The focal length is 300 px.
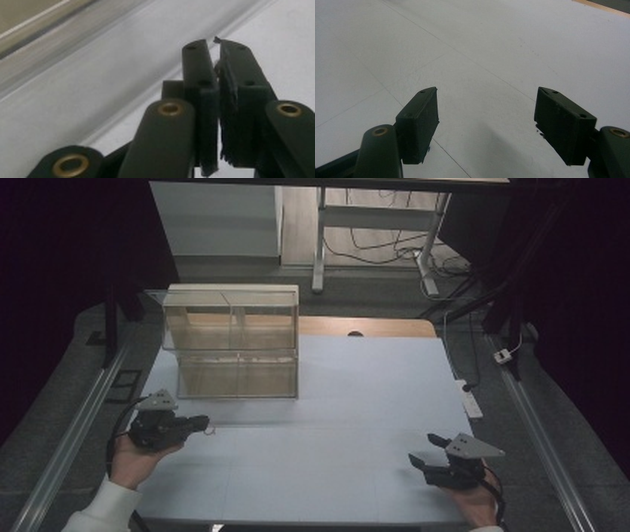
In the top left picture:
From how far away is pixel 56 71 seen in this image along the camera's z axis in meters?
0.220

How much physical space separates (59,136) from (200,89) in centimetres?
13.7

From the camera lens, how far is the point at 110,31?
0.238m

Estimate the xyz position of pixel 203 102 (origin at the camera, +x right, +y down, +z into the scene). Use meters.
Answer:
(0.014, 0.004, 0.087)

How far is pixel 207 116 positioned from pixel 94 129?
0.127 m

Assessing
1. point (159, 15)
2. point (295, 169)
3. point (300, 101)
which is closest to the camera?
point (295, 169)

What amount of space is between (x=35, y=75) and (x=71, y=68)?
2.4 cm

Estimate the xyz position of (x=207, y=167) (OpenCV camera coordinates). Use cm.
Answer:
(1.6, 2.5, 9.1)

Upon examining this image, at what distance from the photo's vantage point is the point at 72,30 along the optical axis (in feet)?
0.756

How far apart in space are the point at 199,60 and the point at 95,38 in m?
0.145

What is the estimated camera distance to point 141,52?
23.0 cm

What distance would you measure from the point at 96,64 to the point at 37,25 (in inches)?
3.49

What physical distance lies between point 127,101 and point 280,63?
0.125m

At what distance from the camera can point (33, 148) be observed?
19.4cm

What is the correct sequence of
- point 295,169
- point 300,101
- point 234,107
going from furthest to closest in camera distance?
point 300,101 > point 234,107 > point 295,169

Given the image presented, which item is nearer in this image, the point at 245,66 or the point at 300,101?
the point at 245,66

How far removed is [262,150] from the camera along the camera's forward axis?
0.082m

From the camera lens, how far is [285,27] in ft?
0.810

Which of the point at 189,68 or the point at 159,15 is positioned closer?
the point at 189,68

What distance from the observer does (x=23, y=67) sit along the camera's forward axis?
219 mm

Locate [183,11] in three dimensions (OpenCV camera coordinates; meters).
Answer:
(0.023, -0.066, 0.250)

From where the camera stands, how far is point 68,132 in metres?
0.199

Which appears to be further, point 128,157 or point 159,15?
point 159,15
